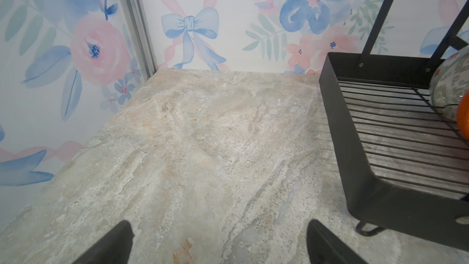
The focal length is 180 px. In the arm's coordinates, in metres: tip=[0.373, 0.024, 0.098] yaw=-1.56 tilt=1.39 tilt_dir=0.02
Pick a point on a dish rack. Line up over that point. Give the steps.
Dish rack: pixel (383, 206)
Where the gripper would land: below the picture
Offset right in the picture ≈ 0.131 m
Offset up in the picture ≈ 0.034 m
Picture right, in the arm's axes = (cos(yaw), sin(yaw)) = (cos(-1.56), sin(-1.56)) = (0.011, -1.000)
Picture up, in the arm's axes = (-sin(yaw), cos(yaw)) = (1.000, 0.011)
Move = offset right · picture right + offset up · picture up = 0.131 · (0.011, -1.000) + 0.034 · (1.000, 0.011) = (0.035, -0.131) m
Goal = tip + move = (0.373, 0.024) + (0.035, -0.131) = (0.408, -0.107) m
Length of the move = √(0.035² + (-0.131)²) = 0.136 m
Lined up before moving (within 0.02 m)? 0.136 ≥ 0.02, so no
